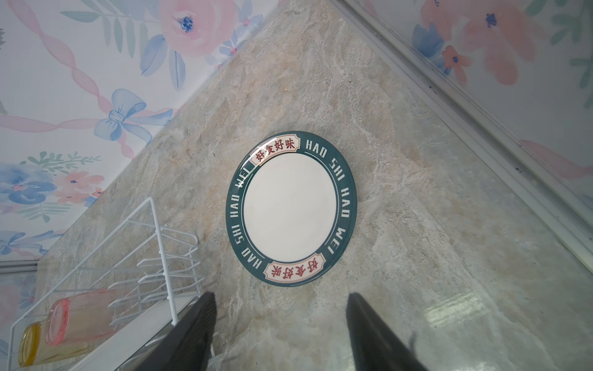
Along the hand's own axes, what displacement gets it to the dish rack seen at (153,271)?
left by 25.3 cm, down by 24.7 cm, forward by 24.3 cm
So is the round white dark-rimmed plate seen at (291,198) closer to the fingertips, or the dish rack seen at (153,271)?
the round white dark-rimmed plate
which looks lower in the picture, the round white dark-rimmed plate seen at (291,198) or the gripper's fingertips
the gripper's fingertips
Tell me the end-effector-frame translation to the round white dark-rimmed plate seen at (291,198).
right by 1.8 cm, down by 6.2 cm, forward by 19.5 cm
